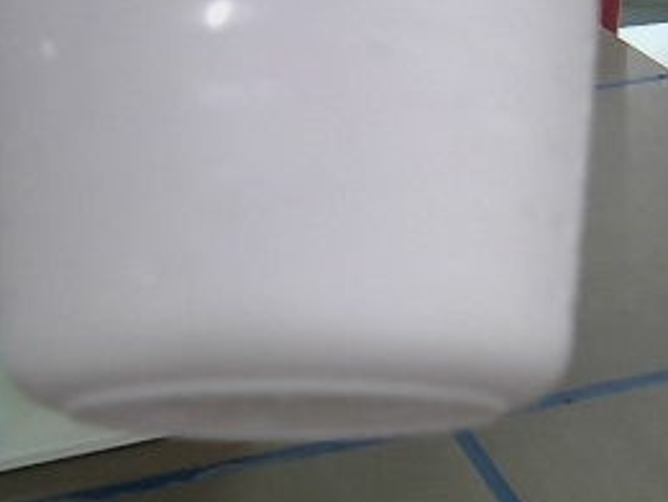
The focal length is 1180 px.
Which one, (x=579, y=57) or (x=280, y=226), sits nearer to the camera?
(x=280, y=226)

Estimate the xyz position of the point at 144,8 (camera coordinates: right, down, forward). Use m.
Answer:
(-0.018, -0.023, 0.112)

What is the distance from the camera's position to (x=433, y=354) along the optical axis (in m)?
0.117

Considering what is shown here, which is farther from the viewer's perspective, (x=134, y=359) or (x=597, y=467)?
(x=597, y=467)

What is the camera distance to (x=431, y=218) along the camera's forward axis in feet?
0.380

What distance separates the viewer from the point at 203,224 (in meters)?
0.112

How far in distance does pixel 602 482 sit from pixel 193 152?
52.1 cm

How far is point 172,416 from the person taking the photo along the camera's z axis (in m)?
0.129

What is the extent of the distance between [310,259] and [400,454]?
20.20 inches

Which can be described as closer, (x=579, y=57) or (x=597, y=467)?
(x=579, y=57)

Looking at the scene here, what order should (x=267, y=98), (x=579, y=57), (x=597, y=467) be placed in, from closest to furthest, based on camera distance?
(x=267, y=98)
(x=579, y=57)
(x=597, y=467)

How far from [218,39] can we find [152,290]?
0.081 feet

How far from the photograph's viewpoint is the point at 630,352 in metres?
0.698

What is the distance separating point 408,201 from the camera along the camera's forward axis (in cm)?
11.5

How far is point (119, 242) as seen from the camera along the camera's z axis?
0.376ft

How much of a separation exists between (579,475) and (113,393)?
20.21 inches

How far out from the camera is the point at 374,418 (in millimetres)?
132

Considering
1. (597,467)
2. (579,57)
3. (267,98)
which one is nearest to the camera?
(267,98)

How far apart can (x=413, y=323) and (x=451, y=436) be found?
0.523 m

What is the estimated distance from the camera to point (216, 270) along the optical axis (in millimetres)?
113

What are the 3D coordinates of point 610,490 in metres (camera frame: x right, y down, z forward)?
(0.139, 0.120, 0.591)

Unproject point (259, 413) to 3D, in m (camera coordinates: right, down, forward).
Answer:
(-0.008, 0.018, 0.128)
